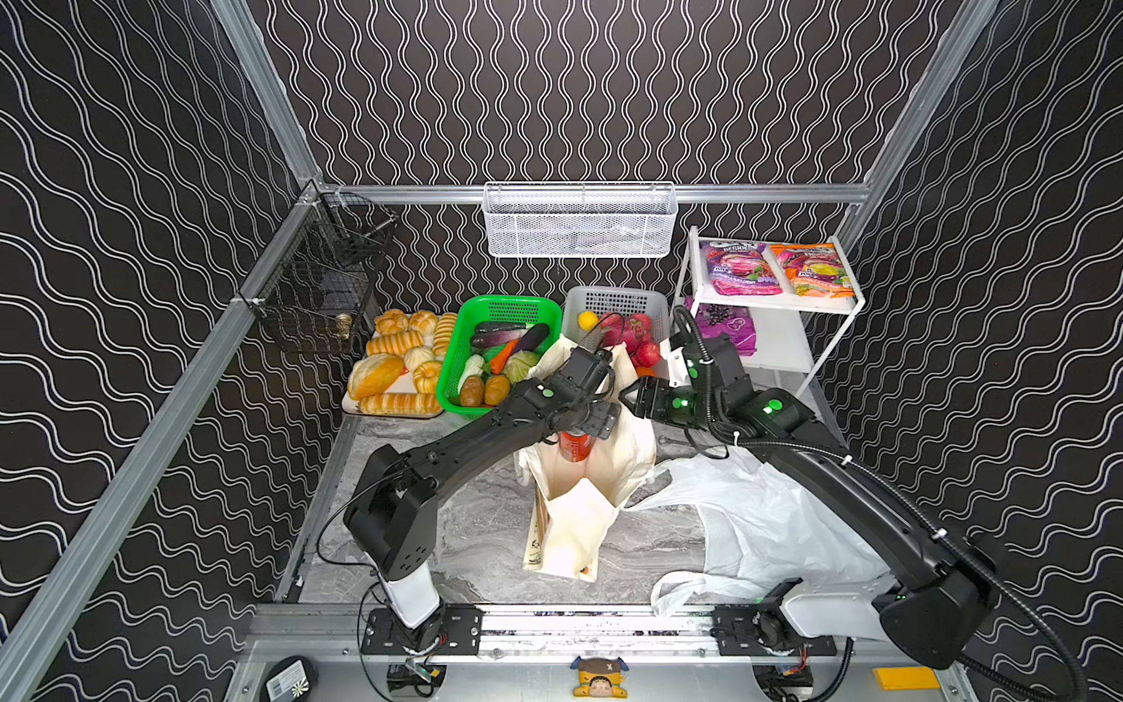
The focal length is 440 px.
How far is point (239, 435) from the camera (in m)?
0.749
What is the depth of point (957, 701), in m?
0.703
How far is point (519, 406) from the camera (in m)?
0.586
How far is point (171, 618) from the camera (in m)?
0.604
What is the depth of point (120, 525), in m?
0.505
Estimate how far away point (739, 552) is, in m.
0.825
